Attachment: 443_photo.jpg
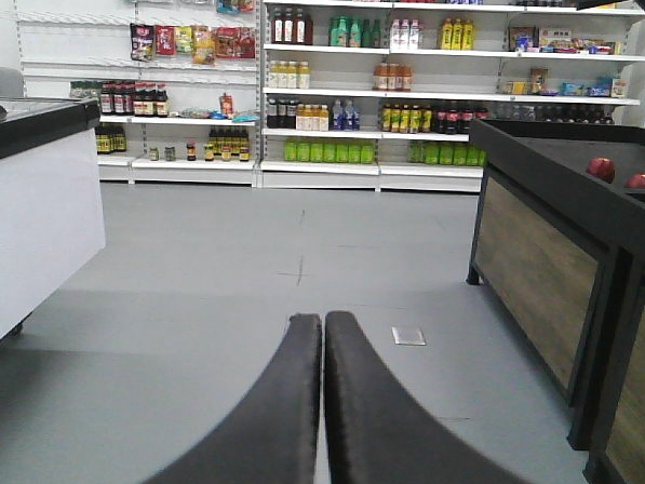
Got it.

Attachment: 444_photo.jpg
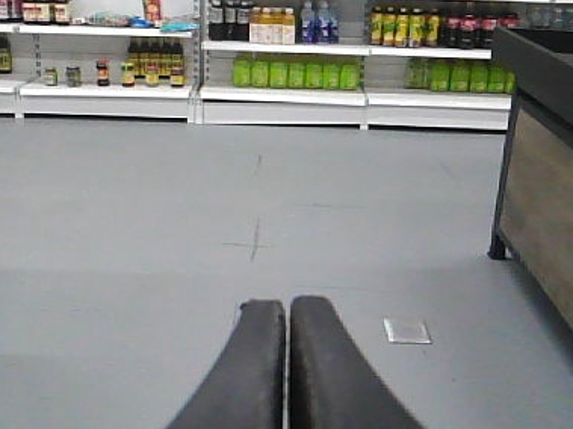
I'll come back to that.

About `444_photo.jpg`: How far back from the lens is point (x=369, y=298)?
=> around 222 centimeters
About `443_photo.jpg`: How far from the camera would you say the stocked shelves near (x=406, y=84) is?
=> around 395 centimeters
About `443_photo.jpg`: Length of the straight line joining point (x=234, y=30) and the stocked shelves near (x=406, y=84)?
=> around 135 centimeters
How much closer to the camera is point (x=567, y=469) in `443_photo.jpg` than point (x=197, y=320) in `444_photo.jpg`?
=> 61 centimeters
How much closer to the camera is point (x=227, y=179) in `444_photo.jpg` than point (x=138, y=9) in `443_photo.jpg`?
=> 74 centimeters
